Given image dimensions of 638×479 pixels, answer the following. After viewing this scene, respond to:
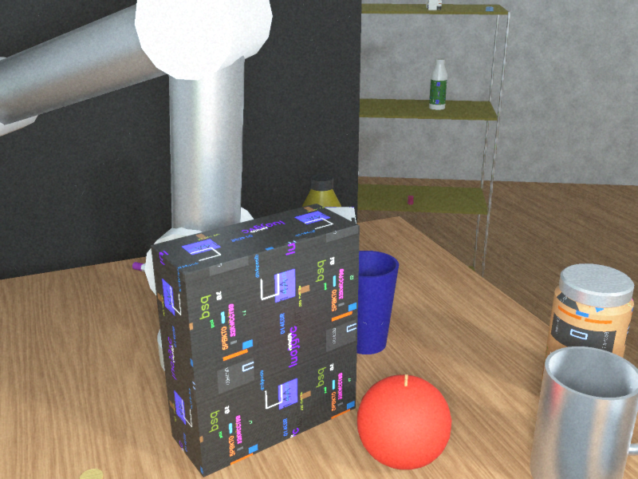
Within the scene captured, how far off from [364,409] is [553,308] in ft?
0.702

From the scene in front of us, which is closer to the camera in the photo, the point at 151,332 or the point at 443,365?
the point at 443,365

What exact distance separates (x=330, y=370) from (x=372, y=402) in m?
0.066

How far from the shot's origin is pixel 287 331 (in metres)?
0.576

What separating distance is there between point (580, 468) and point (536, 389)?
0.516ft

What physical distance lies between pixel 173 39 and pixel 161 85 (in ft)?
1.746

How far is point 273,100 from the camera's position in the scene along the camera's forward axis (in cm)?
115.1

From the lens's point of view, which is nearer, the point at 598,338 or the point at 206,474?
the point at 206,474

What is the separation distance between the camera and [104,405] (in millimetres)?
665

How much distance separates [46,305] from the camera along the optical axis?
847mm

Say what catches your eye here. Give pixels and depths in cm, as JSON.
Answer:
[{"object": "box", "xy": [257, 331], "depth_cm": 55.7}, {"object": "cup", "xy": [375, 299], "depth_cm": 71.0}]

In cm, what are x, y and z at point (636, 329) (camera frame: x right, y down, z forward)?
(96.9, 27.4, 210.8)

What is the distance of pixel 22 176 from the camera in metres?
1.049

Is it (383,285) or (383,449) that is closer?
(383,449)

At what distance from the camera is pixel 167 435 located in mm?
626

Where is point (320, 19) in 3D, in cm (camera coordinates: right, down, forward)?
(0.3, -36.0, 113.0)

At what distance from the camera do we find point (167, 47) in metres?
0.568

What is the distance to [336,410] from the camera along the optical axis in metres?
0.644
